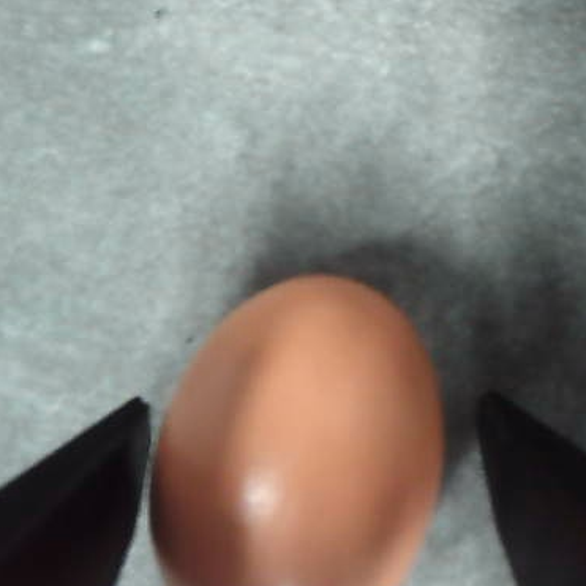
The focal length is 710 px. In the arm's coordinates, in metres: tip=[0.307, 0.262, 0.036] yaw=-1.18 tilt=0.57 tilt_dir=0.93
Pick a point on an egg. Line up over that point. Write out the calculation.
Egg: pixel (296, 474)
Spot straight below the gripper: (316, 418)
Gap right in the image: about 0.005 m, ignoring height (the point only appears left of the landing spot because of the viewpoint)
Gap up in the image: about -0.003 m
Image right, in the arm's axes = (cos(yaw), sin(yaw)) = (cos(-1.18), sin(-1.18)) = (0.381, -0.925)
Image up, in the arm's axes = (-sin(yaw), cos(yaw)) = (0.925, 0.381)
Move = gap right * image right + gap up * image up = 0.005 * (0.381, -0.925) + (-0.003) * (0.925, 0.381) = (-0.001, -0.006) m
Goal = tip + move = (0.307, 0.262) + (-0.001, -0.006) = (0.306, 0.256) m
Distance to move = sqrt((-0.001)^2 + (-0.006)^2) = 0.006 m
Already lined up (within 0.02 m)? 0.006 < 0.02, so yes
